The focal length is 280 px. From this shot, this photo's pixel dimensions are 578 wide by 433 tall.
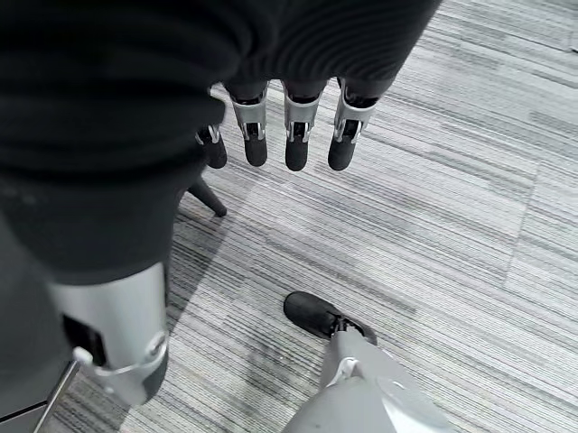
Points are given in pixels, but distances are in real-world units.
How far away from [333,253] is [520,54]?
65.6cm

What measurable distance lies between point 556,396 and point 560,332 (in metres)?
0.113

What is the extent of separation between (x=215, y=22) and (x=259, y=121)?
0.101 metres

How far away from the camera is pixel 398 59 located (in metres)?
0.077

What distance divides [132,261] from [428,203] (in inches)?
25.15

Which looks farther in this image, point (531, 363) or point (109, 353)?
point (531, 363)

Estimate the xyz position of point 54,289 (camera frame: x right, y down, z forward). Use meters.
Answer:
(-0.057, 0.015, 0.074)

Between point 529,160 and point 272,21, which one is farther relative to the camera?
point 529,160

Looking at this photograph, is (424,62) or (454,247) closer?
(454,247)

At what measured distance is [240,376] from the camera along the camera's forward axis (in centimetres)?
54.9

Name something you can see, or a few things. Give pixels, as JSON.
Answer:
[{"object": "grey striped carpet", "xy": [433, 207]}]

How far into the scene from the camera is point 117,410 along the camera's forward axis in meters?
0.557

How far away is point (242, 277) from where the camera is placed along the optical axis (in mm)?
599

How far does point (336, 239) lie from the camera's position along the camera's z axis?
599mm

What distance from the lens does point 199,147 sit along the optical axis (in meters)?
0.076

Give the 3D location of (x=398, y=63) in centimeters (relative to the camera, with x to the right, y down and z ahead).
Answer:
(3.4, -4.6, 8.0)

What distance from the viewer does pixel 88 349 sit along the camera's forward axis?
8.3 centimetres

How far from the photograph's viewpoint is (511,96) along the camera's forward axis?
641 mm
